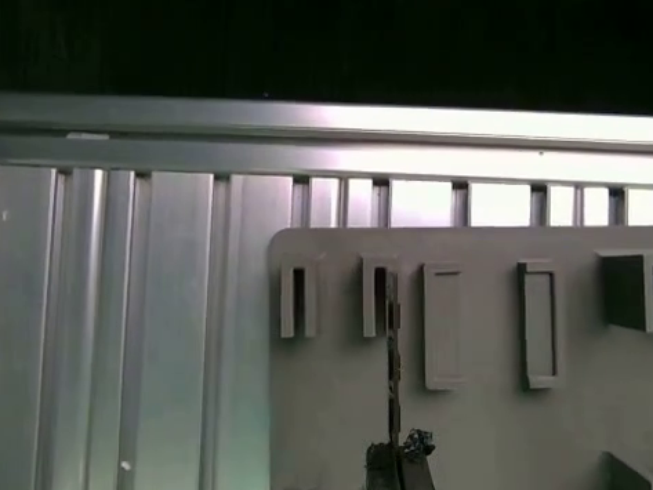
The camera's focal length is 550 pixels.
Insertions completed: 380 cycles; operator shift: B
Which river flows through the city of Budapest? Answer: The Danube flows through Budapest.
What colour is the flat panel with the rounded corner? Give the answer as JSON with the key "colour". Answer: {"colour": "grey"}
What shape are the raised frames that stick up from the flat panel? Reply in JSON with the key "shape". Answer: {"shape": "rectangular"}
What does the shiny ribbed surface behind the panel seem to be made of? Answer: The shiny ribbed surface seems to be made of metal.
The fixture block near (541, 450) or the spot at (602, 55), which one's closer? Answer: The fixture block near (541, 450)
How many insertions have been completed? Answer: 380 insertion cycles have been completed.
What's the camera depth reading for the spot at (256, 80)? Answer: 1.076 m
